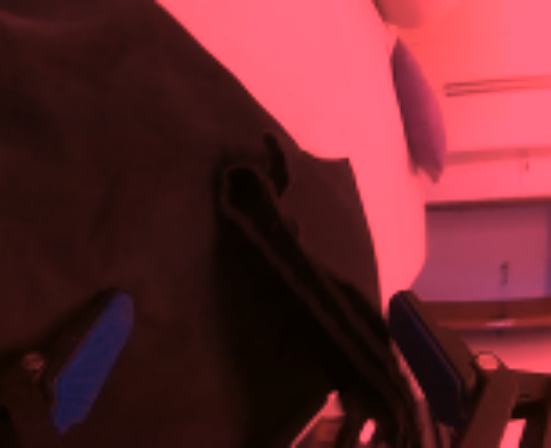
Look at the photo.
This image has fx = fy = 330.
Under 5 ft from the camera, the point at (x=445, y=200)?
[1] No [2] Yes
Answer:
1
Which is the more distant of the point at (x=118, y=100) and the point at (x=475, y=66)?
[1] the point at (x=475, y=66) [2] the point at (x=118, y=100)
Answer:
1
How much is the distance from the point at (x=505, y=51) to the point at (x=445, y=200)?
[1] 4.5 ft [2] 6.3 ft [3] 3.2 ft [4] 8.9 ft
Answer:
1
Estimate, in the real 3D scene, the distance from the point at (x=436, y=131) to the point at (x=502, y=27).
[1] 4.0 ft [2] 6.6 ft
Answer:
2
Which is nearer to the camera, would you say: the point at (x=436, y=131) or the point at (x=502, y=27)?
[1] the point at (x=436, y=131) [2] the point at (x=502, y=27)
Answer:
1
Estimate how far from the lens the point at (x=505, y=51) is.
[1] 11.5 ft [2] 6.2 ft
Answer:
2
